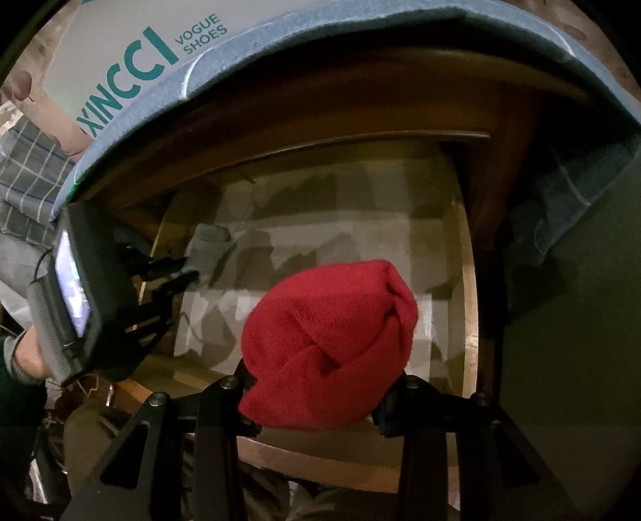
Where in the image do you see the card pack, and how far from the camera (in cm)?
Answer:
I can't answer that: there isn't a card pack in the photo.
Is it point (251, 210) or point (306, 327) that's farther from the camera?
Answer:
Point (251, 210).
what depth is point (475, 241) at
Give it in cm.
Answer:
21.7 cm.
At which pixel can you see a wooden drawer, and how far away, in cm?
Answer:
(468, 280), 15.1 cm
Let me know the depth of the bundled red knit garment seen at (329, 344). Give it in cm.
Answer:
6.6 cm.
